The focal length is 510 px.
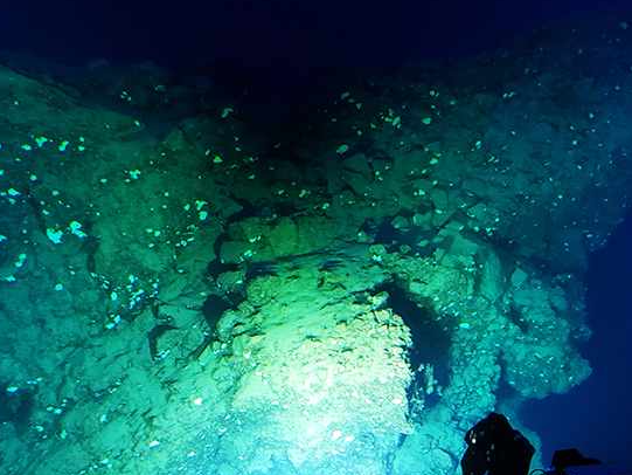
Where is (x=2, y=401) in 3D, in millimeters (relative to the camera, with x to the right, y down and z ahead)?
(-1160, 615, 1945)

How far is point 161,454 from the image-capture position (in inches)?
81.4

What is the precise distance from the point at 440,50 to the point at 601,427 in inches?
61.4

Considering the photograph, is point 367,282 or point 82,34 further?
point 367,282

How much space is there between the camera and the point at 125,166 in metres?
1.83

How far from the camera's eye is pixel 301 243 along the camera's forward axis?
1.92 meters

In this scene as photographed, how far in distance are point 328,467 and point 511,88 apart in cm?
169

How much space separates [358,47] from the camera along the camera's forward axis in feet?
5.35

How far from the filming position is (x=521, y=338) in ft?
7.11

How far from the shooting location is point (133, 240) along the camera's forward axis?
6.26ft

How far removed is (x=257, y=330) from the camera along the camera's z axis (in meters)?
1.98

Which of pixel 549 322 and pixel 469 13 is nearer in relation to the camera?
pixel 469 13

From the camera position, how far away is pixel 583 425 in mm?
1957

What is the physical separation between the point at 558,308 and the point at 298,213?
1177 millimetres

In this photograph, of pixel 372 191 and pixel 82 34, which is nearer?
pixel 82 34

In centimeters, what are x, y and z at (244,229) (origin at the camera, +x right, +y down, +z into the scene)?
(-26, -3, 188)

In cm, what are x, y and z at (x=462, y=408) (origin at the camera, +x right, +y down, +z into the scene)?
(64, 74, 214)

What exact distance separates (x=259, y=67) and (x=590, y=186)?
1410 millimetres

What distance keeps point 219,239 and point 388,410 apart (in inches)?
39.7

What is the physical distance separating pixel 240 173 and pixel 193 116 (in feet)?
0.80

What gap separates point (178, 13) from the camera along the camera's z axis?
1.56 meters
